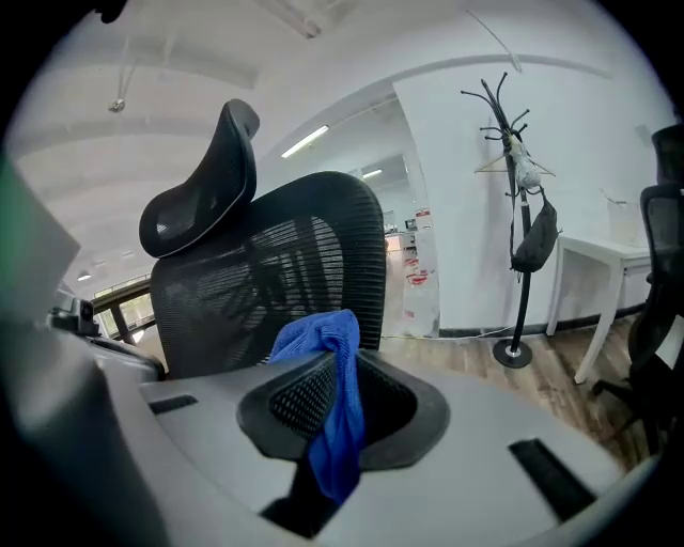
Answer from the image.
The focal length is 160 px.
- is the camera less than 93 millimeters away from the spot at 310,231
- no
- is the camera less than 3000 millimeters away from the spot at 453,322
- yes
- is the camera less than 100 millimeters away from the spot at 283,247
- no
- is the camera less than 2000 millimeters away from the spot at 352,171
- no
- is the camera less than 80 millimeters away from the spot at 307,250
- no
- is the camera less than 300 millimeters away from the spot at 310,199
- yes
